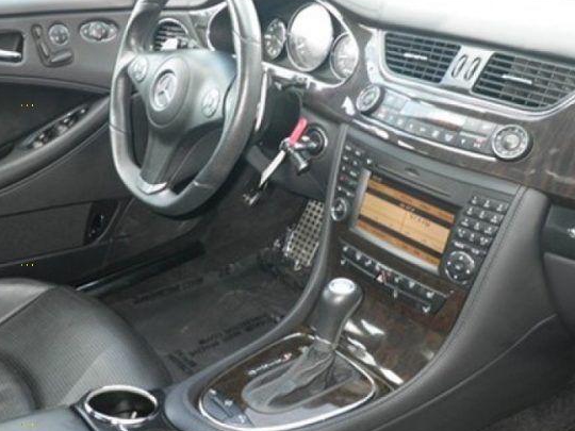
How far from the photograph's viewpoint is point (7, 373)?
5.21 ft

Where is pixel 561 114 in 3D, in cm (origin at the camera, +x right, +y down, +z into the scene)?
(41, -15, 133)

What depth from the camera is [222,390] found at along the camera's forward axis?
59.2 inches

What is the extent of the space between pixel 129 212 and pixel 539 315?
46.2 inches

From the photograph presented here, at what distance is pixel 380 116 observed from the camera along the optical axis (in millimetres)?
1604

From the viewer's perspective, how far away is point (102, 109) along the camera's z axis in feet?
7.15

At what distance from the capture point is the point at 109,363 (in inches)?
61.3

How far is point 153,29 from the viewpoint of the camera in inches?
70.3

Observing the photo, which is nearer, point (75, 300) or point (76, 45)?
point (75, 300)

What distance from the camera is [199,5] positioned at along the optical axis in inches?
82.3

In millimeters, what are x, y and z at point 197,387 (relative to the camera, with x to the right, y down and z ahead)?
(-155, 297, 1478)

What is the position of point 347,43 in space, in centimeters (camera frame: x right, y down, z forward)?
(12, -34, 172)

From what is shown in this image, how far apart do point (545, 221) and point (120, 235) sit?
4.11 ft

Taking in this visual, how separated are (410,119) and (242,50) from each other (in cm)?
32

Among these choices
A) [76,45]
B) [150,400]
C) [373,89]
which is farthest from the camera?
[76,45]

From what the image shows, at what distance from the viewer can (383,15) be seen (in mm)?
1631

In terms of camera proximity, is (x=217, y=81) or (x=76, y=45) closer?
(x=217, y=81)

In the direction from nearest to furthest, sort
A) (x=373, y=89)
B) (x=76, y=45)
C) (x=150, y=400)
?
(x=150, y=400)
(x=373, y=89)
(x=76, y=45)

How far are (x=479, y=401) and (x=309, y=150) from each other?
23.1 inches

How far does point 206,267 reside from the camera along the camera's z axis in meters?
2.46

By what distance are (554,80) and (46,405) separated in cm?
102

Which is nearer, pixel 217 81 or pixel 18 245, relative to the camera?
pixel 217 81

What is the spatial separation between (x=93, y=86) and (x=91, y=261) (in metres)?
0.46
